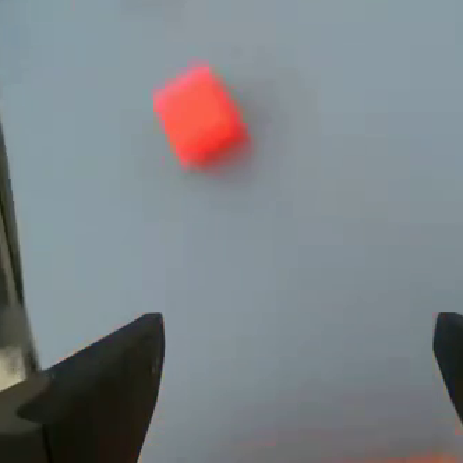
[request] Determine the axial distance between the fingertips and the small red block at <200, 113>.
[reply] The along-axis distance from the fingertips to the small red block at <200, 113> works out to 115mm.
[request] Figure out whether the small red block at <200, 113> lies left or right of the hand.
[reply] Horizontally, the small red block at <200, 113> is offset from the gripper to the left.
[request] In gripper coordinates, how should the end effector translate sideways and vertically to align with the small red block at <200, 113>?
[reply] To center the small red block at <200, 113> on the tool axis, the gripper moves 36mm to the left and 43mm up.
